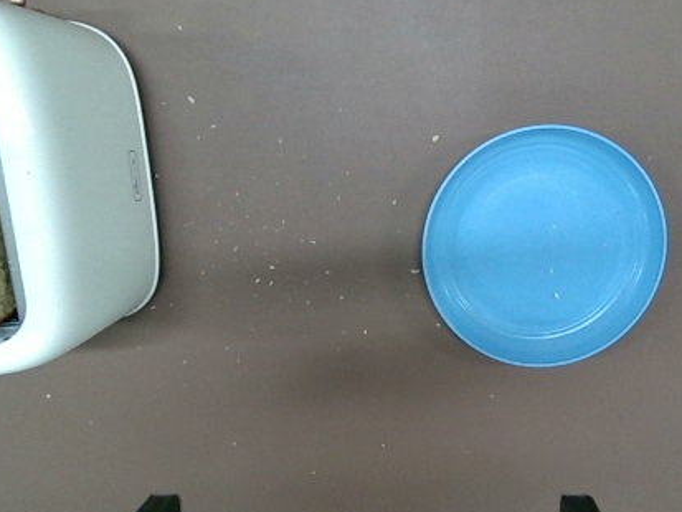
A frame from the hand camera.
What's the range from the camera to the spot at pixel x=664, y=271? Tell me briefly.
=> Maybe 517 mm.
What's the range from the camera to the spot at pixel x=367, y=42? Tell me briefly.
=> Maybe 504 mm.
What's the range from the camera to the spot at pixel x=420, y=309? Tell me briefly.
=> Maybe 542 mm.
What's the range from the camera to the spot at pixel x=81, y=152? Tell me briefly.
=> Maybe 420 mm.
